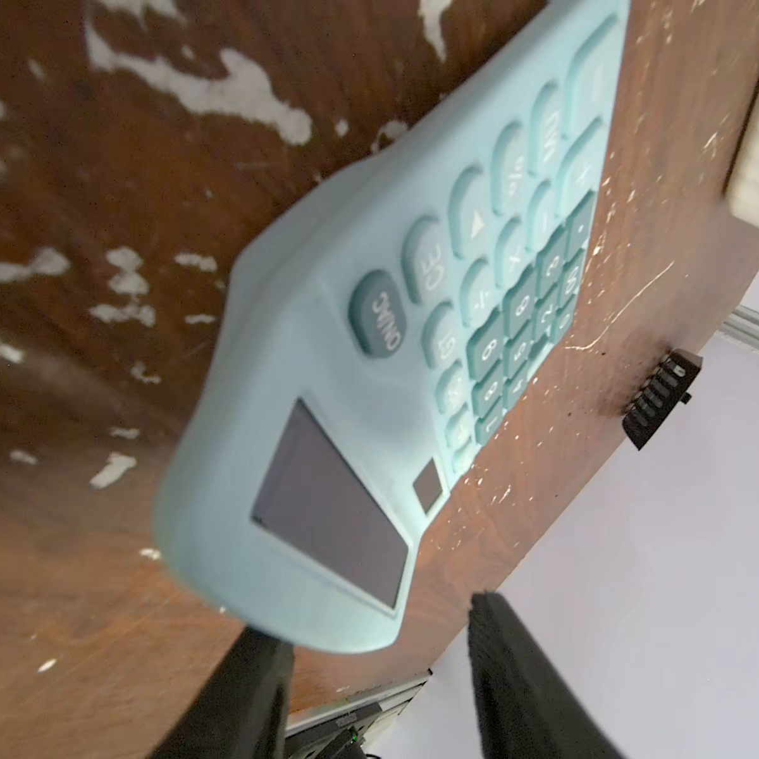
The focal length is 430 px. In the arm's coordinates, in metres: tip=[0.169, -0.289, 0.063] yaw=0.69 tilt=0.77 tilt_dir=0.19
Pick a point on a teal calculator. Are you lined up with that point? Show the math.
Teal calculator: at (403, 293)
Spot straight below the gripper: (263, 463)
Gap right in the image ≈ 0.027 m
Gap up in the image ≈ 0.057 m
Image right, in the arm's axes = (cos(yaw), sin(yaw)) = (cos(0.69), sin(0.69)) = (0.771, 0.637)
Image up, in the arm's axes = (-sin(yaw), cos(yaw)) = (-0.637, 0.771)
Move = gap right × image right + gap up × image up = 0.027 × (0.771, 0.637) + 0.057 × (-0.637, 0.771) = (-0.015, 0.061) m
New position = tip + move = (0.169, -0.289) + (-0.015, 0.061) = (0.154, -0.228) m
Length of the move = √((-0.015)² + 0.061²) = 0.063 m
Lined up (within 0.02 m)? 0.063 ≥ 0.02, so no
